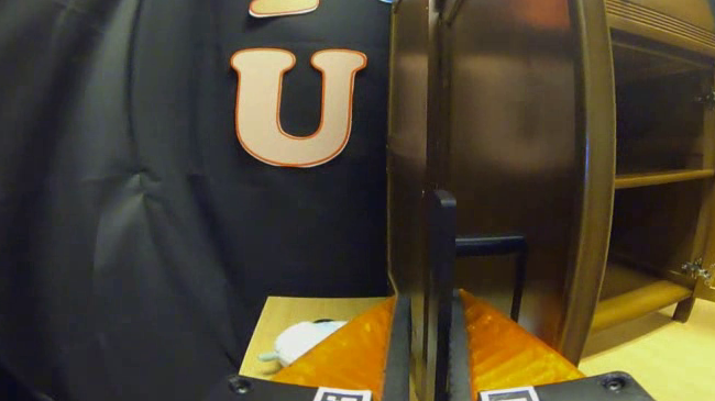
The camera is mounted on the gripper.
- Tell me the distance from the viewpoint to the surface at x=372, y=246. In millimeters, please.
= 917
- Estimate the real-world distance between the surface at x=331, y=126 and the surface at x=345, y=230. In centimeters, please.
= 29.7
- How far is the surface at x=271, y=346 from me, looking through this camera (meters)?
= 0.593
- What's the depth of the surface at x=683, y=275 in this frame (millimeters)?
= 478
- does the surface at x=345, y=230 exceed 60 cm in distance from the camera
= Yes.
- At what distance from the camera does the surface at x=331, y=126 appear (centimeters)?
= 81.1
